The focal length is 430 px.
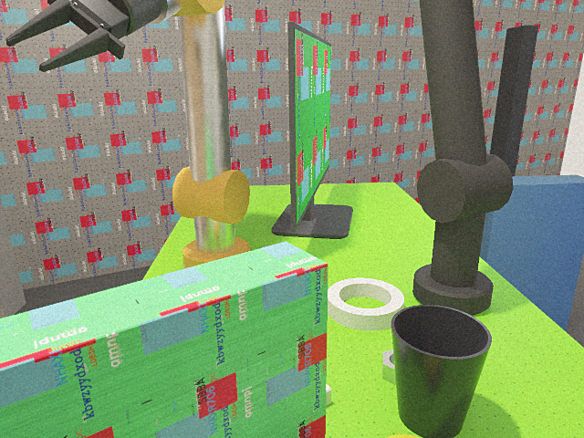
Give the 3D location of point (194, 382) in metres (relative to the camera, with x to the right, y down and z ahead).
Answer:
(-0.061, 0.103, 0.270)

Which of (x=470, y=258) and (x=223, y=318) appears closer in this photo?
(x=223, y=318)

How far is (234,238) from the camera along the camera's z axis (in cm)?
77.1

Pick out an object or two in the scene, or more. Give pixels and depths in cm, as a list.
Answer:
- cup (436, 378): 37.6 cm
- monitor (309, 140): 84.7 cm

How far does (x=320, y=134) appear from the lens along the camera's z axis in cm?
100.9

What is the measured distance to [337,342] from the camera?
1.833ft

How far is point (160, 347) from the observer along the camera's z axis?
249mm

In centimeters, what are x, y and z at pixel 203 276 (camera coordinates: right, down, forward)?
(-6.1, 4.0, 29.2)

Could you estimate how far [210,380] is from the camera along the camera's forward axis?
0.276 m

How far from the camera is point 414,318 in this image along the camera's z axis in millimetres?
446

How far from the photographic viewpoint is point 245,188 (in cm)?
75.8

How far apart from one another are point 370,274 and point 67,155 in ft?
7.900

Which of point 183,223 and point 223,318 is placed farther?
point 183,223

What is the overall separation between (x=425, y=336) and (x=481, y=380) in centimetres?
10.2

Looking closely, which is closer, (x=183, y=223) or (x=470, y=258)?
(x=470, y=258)

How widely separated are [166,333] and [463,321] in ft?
1.011

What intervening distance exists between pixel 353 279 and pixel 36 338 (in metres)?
0.507

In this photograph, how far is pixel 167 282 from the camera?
28.5 cm
